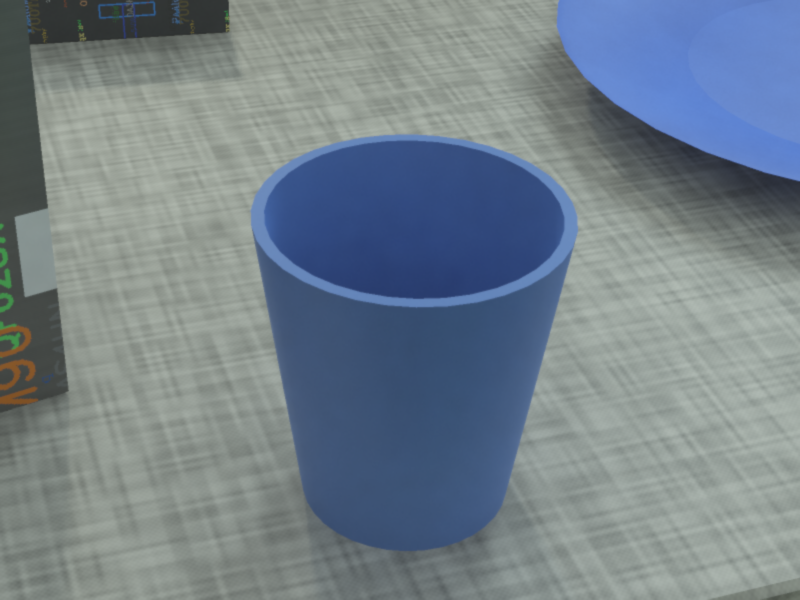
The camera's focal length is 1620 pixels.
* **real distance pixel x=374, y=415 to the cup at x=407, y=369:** 1.7 cm
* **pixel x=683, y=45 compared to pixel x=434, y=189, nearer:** pixel x=434, y=189
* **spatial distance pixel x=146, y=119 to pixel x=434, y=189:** 19.3 cm
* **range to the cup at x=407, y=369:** 34.5 cm
